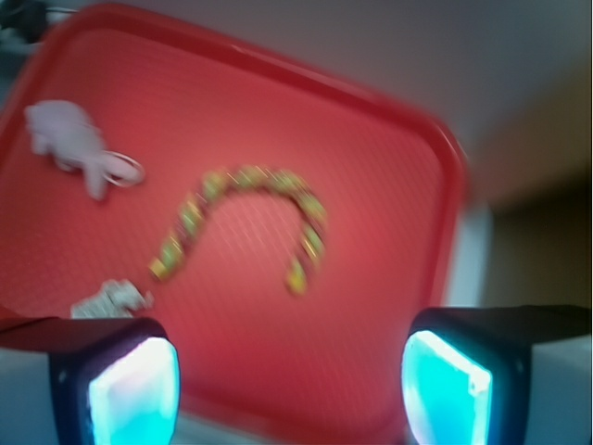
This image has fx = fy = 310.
Prompt: Next: depth of point (142, 57) minus depth of the pink bunny at (66, 141). Give it in centimeters. Roughly is fine. Answer in JSON.
Response: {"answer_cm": 4}

Prompt: How much is the distance from point (392, 31) to the pink bunny at (66, 141) (centimeters)? Roughly is fine. Answer in JSON.
Response: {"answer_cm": 32}

Prompt: What is the distance between the camera and point (267, 388) (centimeters)? Roughly is fine. Answer in JSON.
Response: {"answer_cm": 27}

Prompt: In this image, which is closer: point (298, 114) or point (79, 296)? Answer in JSON.
Response: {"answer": "point (79, 296)"}

